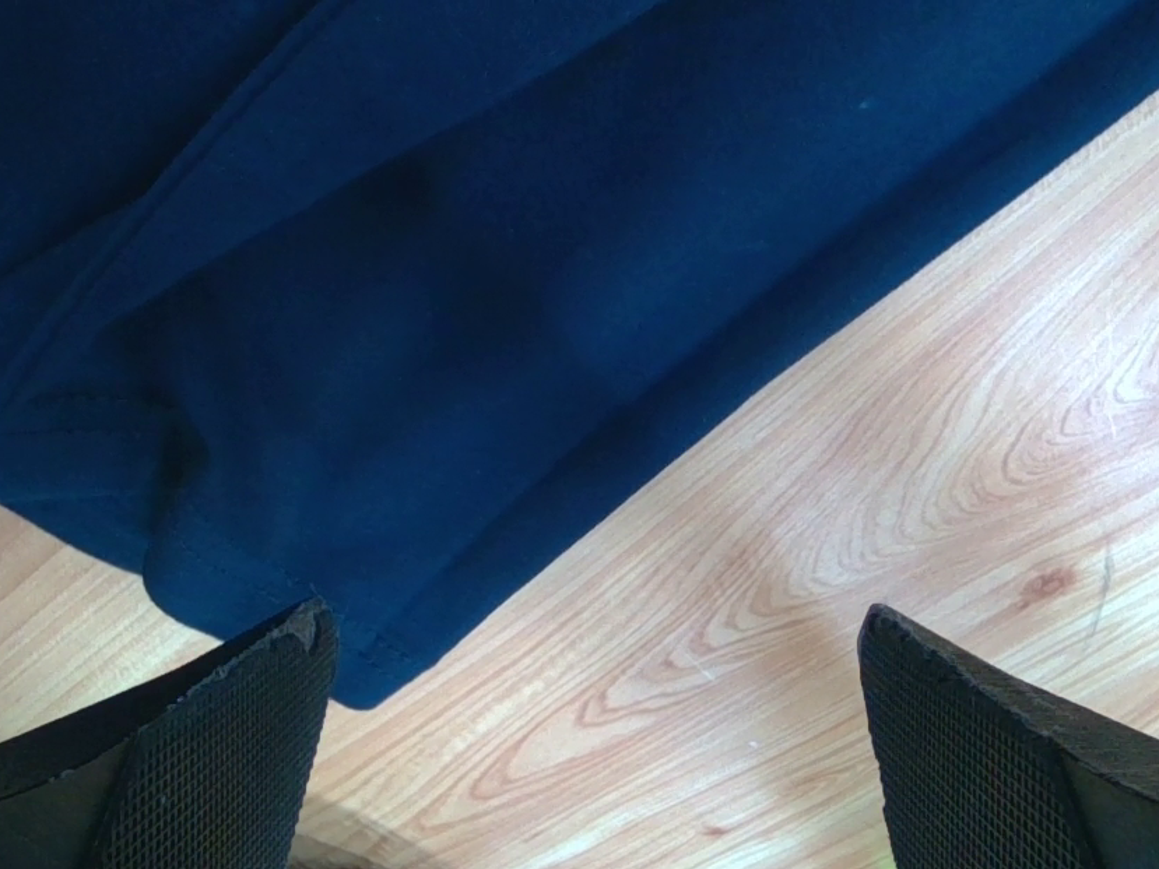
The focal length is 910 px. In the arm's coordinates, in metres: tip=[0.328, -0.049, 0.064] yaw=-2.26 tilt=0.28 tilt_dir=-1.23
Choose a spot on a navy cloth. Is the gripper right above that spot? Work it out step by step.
Navy cloth: pixel (284, 284)
Going straight down, the gripper lands at: (558, 445)
Gap right in the image: about -0.049 m
Gap up in the image: about 0.040 m
Image right, in the arm's axes = (cos(yaw), sin(yaw)) = (cos(-2.26), sin(-2.26)) = (-0.636, -0.772)
Image up, in the arm's axes = (-sin(yaw), cos(yaw)) = (0.772, -0.636)
Move = gap right * image right + gap up * image up = -0.049 * (-0.636, -0.772) + 0.040 * (0.772, -0.636) = (0.062, 0.012) m
Goal = tip + move = (0.328, -0.049) + (0.062, 0.012) = (0.390, -0.037) m
Length of the move = sqrt(0.062^2 + 0.012^2) = 0.063 m
Lined up (within 0.02 m)? 0.063 >= 0.02, so no
